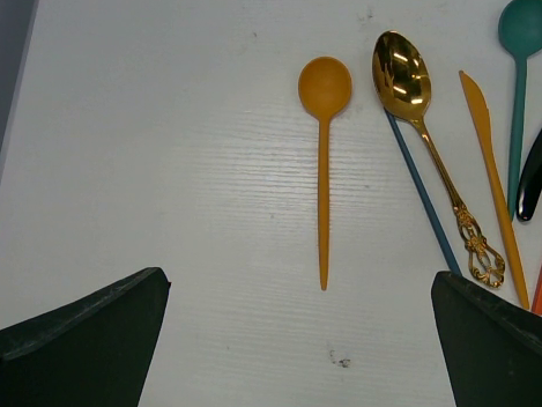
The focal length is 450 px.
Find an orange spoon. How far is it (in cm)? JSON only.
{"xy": [324, 88], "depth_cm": 34.5}
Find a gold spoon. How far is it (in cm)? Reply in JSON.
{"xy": [398, 67], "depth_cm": 33.1}
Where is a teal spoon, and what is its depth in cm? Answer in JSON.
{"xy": [526, 19], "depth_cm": 34.3}
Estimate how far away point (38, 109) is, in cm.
37.1
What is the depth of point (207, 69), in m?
0.368
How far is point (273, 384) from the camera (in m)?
0.322
